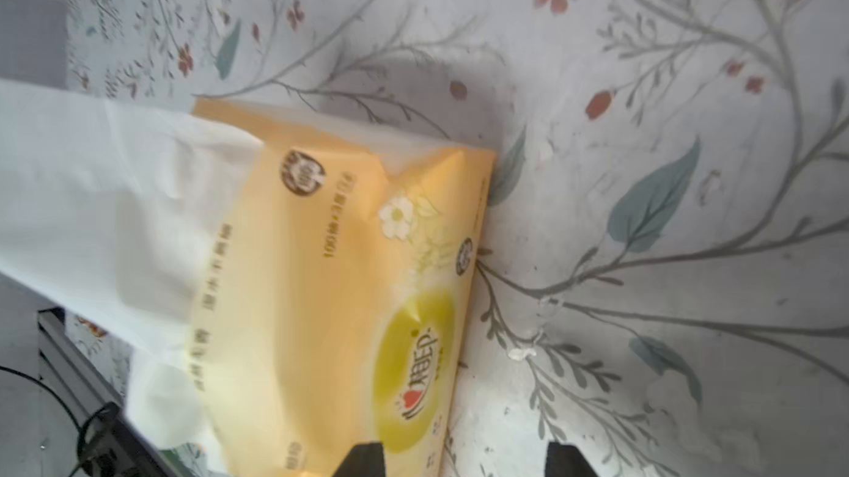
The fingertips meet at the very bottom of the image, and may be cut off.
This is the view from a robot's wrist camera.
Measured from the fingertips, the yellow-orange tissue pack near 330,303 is 2.0 inches away.
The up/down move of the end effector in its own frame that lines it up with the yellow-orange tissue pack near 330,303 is 1.0 inches up.
